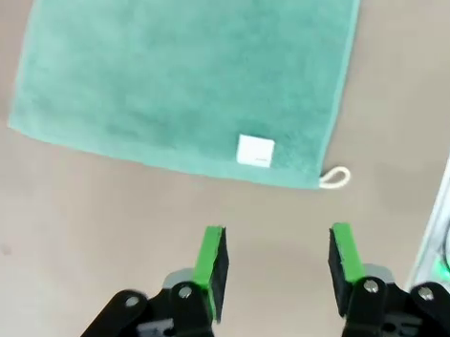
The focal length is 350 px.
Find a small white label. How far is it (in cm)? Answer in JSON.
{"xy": [254, 153], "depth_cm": 33.2}
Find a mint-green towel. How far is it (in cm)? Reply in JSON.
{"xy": [186, 33], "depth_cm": 30.6}
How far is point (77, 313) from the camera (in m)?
0.343
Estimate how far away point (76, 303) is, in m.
0.341
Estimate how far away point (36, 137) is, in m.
0.305
